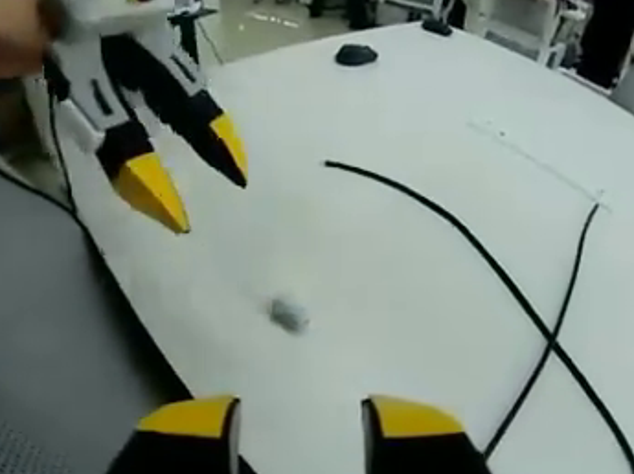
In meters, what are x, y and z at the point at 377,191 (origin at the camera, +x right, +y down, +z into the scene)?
(0.072, -0.053, 0.454)

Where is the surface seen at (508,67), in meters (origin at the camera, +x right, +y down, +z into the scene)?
(0.496, -0.435, 0.845)

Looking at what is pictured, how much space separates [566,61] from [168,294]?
2763 mm

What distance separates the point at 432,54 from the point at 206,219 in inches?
28.54

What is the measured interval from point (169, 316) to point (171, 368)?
0.05 m

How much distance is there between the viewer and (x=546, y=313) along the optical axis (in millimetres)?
338

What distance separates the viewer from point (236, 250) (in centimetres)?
38.1

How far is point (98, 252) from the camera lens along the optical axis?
14.55 inches

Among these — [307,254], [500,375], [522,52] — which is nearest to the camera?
[500,375]

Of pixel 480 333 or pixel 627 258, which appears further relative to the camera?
pixel 627 258

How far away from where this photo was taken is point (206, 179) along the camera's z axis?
1.502 feet

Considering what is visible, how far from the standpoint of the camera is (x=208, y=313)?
0.33m

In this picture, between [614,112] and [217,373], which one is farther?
[614,112]

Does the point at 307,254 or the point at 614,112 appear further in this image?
the point at 614,112

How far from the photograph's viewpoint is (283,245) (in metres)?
0.39

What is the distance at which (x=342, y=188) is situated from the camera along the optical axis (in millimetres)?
456

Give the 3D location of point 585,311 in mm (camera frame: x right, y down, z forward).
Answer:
(288, 81, 338)

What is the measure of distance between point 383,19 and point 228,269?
371.1cm

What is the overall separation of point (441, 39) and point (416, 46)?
0.15 meters

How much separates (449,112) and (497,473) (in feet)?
1.81

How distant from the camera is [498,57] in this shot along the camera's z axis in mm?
890

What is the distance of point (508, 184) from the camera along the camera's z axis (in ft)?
1.58

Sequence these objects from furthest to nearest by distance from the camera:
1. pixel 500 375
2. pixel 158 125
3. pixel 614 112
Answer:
pixel 614 112, pixel 158 125, pixel 500 375
